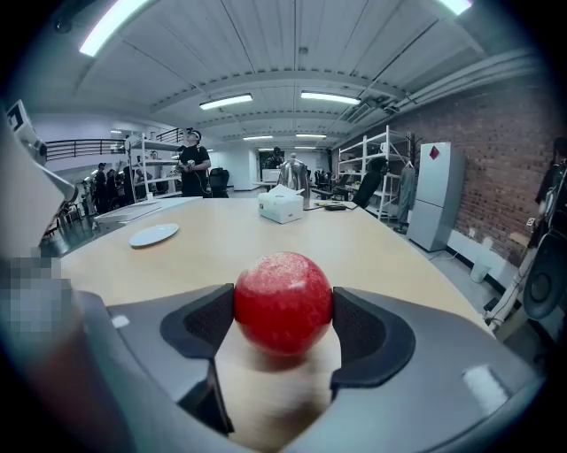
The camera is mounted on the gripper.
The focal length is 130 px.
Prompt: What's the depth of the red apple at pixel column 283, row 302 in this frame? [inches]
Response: 2.5 in.

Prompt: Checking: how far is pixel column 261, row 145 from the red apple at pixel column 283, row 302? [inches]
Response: 221.6 in.

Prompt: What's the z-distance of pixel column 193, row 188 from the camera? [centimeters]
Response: 165.4 cm.

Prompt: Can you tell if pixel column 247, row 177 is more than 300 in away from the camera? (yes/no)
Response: No.

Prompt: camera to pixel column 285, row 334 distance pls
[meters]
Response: 0.062 m.

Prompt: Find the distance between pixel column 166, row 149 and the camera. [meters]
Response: 2.553 m.

